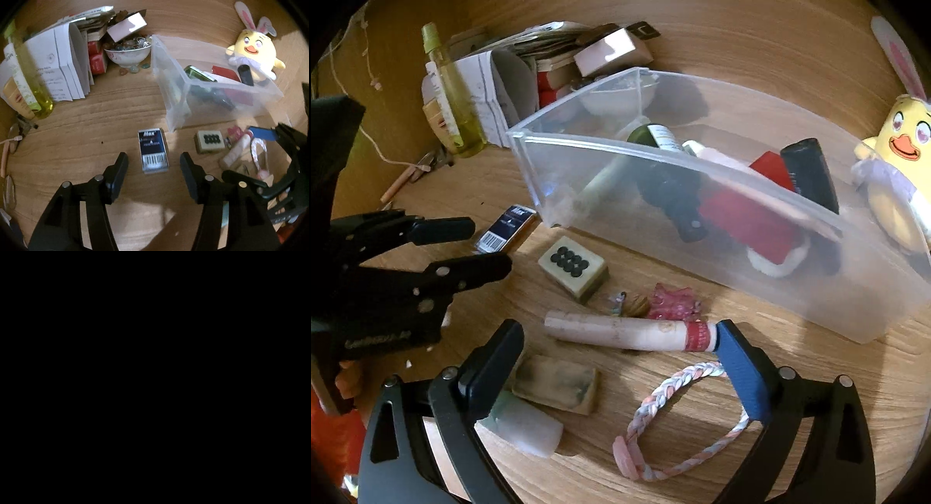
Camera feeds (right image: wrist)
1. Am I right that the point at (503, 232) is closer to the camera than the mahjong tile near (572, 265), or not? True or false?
False.
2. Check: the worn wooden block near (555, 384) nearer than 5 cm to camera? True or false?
False.
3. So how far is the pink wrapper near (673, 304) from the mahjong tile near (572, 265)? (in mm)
58
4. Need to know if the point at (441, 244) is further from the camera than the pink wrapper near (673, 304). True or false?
True.
